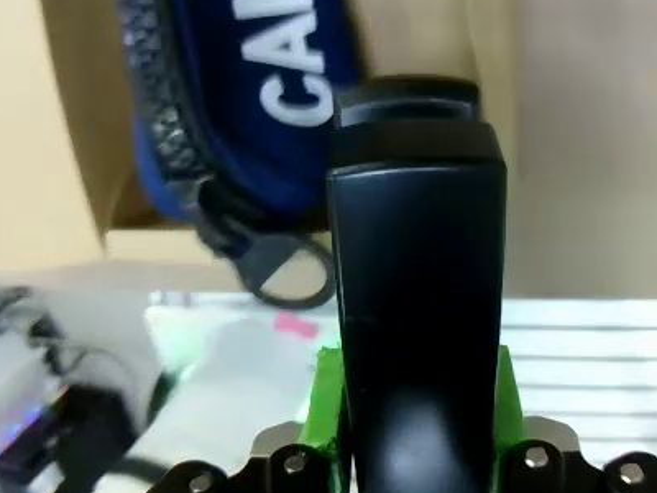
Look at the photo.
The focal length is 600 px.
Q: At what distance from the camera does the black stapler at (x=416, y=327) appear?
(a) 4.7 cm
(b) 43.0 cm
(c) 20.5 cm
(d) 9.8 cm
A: (d) 9.8 cm
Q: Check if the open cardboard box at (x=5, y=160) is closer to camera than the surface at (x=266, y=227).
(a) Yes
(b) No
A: (b) No
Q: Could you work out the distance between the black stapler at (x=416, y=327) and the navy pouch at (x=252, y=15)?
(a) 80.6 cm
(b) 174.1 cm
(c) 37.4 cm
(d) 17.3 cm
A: (d) 17.3 cm
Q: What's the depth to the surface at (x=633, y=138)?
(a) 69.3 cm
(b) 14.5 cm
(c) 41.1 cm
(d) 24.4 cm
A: (d) 24.4 cm
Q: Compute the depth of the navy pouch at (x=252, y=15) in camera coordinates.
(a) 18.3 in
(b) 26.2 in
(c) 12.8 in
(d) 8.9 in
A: (d) 8.9 in
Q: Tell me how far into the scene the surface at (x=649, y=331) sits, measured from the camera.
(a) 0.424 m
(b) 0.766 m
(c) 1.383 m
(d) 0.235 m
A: (a) 0.424 m
